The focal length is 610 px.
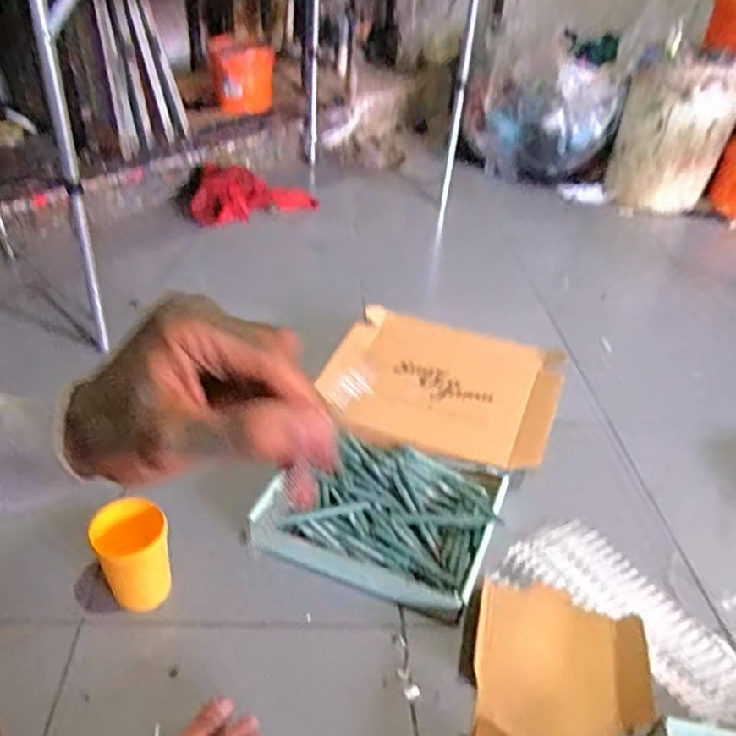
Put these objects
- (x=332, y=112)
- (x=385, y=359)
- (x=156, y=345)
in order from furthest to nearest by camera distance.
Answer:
(x=332, y=112) → (x=385, y=359) → (x=156, y=345)

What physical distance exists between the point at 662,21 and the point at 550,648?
161.4cm

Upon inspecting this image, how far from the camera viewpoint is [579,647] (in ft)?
2.398

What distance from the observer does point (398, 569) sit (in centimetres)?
77.8

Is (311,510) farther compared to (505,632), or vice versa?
(311,510)

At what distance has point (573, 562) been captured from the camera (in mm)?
839

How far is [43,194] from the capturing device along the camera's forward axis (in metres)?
1.365

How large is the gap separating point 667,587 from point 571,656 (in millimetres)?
185

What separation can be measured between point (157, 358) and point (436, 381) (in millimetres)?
816

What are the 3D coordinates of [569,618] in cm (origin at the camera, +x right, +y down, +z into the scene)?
(25.0, 31.4, 76.3)

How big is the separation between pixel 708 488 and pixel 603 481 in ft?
0.547

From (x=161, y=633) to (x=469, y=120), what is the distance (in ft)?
5.784

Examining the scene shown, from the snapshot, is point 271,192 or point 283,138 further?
point 283,138

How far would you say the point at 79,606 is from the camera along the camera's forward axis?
27.32 inches

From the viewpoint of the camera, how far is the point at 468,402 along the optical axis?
3.313ft

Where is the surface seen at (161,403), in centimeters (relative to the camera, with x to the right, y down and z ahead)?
(-8.4, 1.5, 24.0)

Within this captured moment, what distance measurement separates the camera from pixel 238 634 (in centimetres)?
71.3

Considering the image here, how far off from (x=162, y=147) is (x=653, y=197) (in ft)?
4.386

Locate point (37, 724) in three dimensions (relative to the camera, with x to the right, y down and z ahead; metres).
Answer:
(-0.361, 0.391, 0.603)

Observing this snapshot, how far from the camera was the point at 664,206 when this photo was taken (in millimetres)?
1752

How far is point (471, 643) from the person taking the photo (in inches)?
27.92

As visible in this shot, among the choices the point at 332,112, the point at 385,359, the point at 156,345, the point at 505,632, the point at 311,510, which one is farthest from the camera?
the point at 332,112
